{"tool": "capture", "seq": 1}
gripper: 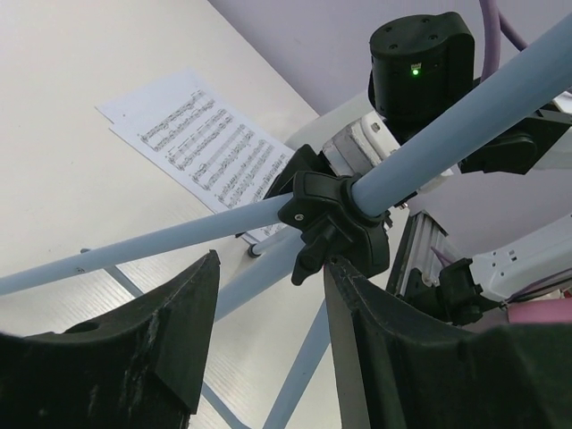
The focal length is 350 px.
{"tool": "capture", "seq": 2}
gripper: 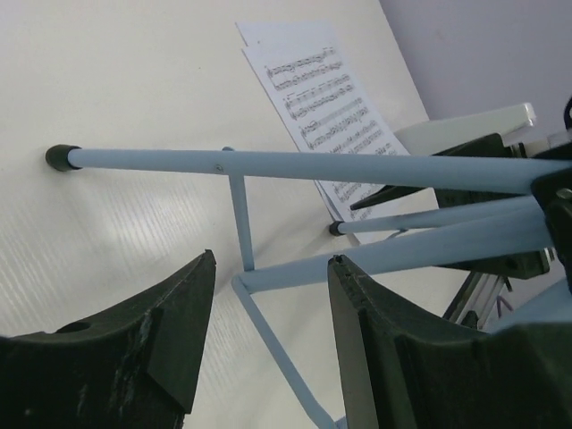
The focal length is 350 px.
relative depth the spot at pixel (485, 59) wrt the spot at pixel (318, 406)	45.2 centimetres
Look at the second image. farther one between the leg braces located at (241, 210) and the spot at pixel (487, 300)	the spot at pixel (487, 300)
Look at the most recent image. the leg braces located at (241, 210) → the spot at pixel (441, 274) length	49.4 centimetres
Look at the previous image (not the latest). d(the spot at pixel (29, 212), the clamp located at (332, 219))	33.6 centimetres
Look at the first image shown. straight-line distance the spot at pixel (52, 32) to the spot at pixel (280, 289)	47.4 centimetres
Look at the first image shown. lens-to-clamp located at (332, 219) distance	16.5 centimetres
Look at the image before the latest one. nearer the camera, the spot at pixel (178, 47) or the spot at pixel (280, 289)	the spot at pixel (280, 289)
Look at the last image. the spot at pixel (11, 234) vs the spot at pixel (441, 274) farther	the spot at pixel (441, 274)
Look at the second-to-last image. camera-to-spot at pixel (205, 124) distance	56.2 centimetres
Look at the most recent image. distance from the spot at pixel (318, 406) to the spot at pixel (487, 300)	63.0 centimetres
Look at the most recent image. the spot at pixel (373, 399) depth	7.8 centimetres
